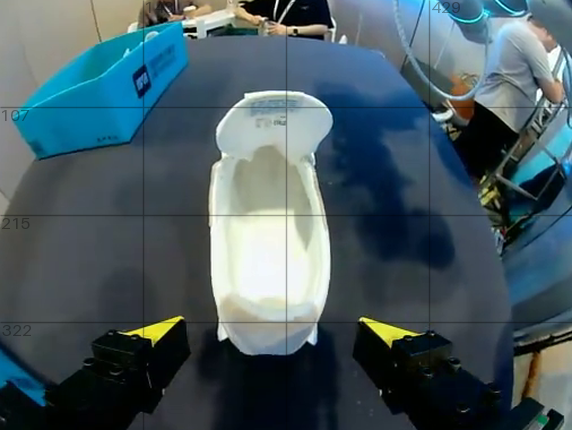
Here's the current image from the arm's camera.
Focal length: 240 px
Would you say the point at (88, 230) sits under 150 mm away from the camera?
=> No
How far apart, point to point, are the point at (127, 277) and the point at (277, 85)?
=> 457 mm
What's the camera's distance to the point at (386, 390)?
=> 65 mm
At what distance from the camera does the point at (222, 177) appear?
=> 145 mm
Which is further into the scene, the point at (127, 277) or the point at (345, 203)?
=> The point at (345, 203)
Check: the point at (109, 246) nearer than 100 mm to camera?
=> No
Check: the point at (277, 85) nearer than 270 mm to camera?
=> No
